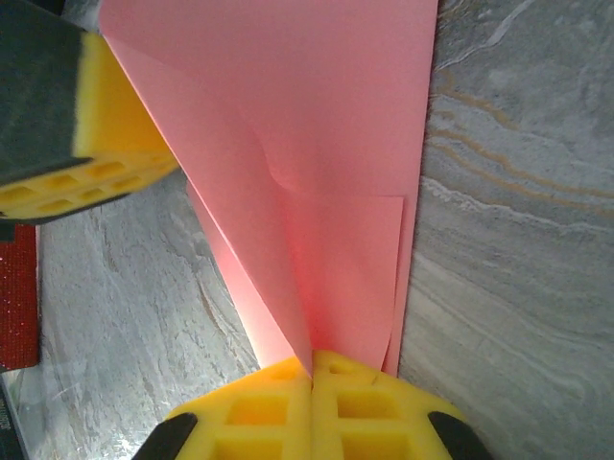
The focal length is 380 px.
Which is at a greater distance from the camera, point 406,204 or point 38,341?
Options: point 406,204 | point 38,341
point 38,341
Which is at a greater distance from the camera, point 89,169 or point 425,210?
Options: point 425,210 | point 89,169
point 89,169
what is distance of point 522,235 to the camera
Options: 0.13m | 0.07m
0.07m
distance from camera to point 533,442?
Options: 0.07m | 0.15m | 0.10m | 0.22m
0.07m
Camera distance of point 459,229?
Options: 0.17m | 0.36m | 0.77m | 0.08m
0.08m
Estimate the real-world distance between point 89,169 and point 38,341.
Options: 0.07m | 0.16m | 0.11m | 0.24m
0.24m
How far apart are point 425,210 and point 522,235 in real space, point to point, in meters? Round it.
0.02m
